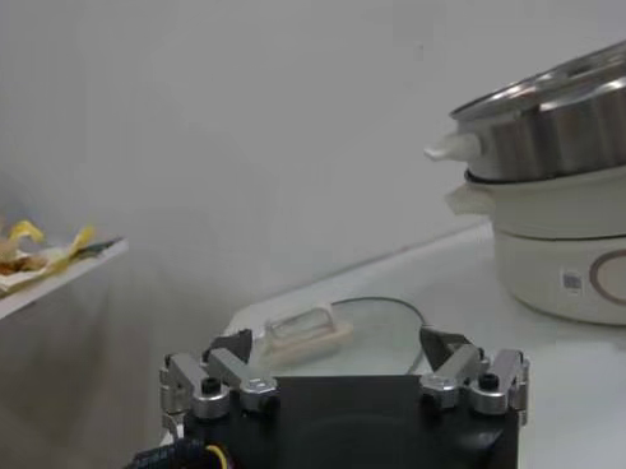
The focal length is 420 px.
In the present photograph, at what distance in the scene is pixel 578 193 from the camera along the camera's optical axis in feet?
1.109

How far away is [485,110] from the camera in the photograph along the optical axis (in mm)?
384

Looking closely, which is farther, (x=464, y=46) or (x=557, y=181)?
(x=464, y=46)

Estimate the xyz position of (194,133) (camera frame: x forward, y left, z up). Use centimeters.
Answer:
(75.6, 21.4, 18.2)

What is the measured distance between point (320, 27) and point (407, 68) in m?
0.158

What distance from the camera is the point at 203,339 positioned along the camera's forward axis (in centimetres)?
87.0

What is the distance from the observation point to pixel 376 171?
29.38 inches

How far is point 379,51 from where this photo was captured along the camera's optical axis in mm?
693

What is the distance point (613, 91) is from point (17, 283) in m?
0.599

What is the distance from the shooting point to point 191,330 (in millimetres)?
867

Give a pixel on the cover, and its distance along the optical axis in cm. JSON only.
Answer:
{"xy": [378, 334], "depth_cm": 52.1}

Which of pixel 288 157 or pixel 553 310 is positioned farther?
pixel 288 157

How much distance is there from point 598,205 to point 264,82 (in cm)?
55.4

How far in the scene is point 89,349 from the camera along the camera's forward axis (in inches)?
35.64

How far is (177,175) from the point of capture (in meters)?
0.781

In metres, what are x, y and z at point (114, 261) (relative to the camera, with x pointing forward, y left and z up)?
(0.841, 0.400, -0.055)

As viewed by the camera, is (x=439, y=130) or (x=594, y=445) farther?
(x=439, y=130)

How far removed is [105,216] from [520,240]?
73.4cm
